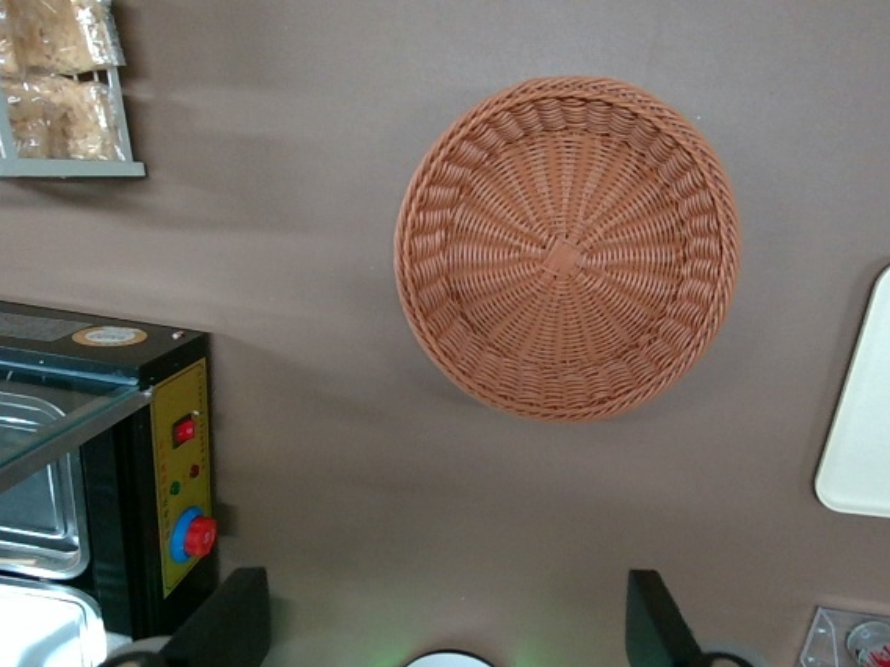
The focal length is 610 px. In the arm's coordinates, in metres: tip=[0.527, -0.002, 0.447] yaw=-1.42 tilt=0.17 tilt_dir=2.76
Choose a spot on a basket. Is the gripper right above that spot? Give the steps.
Basket: at (568, 223)
Spot straight below the gripper: (521, 297)
Error right in the picture ≈ 0.042 m
Error up in the picture ≈ 0.069 m
Picture right, in the arm's axes = (cos(yaw), sin(yaw)) = (cos(-1.42), sin(-1.42)) = (0.150, -0.989)
Picture up, in the arm's axes = (-sin(yaw), cos(yaw)) = (0.989, 0.150)
Move = error right · picture right + error up · picture up = 0.042 · (0.150, -0.989) + 0.069 · (0.989, 0.150) = (0.075, -0.031) m
Target = tip + move = (0.527, -0.002) + (0.075, -0.031) = (0.602, -0.033) m
Length of the move = √(0.075² + (-0.031)²) = 0.081 m
Lined up (within 0.02 m)? 0.081 ≥ 0.02, so no
